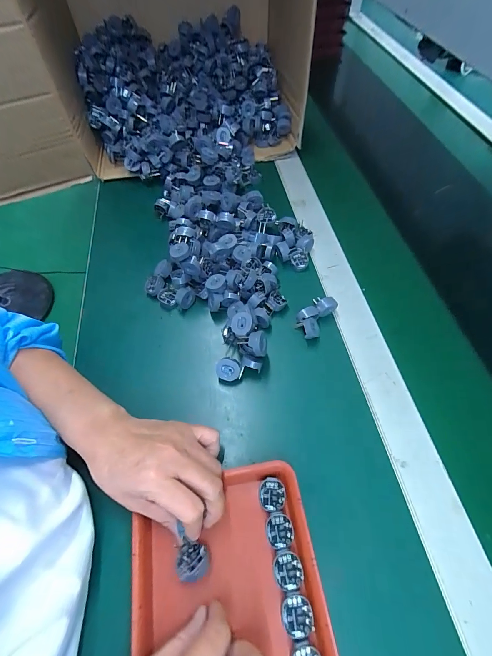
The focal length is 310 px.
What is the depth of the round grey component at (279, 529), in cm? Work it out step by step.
Opposite edges: (279, 512), (279, 550)
Real size ≈ 3.5 cm
Size in pixels = 550 - 512 = 38 px
Depth = focal length × real size / size in pixels = 310 × 3.5 / 38 = 28.6 cm
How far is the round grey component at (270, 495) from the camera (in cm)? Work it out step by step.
Opposite edges: (269, 477), (269, 513)
Real size ≈ 3.6 cm
Size in pixels = 513 - 477 = 36 px
Depth = focal length × real size / size in pixels = 310 × 3.6 / 36 = 31.0 cm
